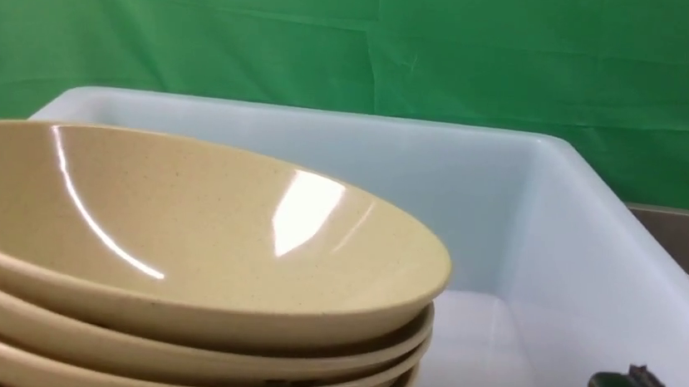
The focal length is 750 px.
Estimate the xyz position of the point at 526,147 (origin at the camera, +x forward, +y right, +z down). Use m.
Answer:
(0.621, 0.152, -0.039)

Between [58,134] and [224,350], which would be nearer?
[224,350]

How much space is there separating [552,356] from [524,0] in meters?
0.292

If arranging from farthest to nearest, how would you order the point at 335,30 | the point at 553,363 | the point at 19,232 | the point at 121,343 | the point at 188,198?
the point at 335,30
the point at 553,363
the point at 188,198
the point at 19,232
the point at 121,343

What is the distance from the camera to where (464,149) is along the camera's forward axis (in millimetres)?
623

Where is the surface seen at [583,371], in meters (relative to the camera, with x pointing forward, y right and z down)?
(0.476, 0.156, 0.117)

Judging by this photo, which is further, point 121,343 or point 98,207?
point 98,207

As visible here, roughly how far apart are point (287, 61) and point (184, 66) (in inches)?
3.46

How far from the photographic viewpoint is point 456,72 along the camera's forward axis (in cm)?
64.6

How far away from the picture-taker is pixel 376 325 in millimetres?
268

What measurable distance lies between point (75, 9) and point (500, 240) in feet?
1.332

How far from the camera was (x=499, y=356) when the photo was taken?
58.7cm

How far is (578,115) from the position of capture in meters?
0.653

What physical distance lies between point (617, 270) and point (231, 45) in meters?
0.371

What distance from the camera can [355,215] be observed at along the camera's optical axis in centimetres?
39.4

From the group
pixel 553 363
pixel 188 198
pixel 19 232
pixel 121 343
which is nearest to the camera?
pixel 121 343

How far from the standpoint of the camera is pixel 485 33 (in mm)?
634

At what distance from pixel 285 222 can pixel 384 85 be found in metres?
0.277

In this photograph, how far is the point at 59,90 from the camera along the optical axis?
0.673m

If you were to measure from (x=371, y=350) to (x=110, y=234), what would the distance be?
17.4cm

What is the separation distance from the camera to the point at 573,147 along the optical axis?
66.3cm

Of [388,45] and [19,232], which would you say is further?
[388,45]

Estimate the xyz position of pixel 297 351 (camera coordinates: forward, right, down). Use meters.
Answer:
(0.252, -0.016, 0.053)
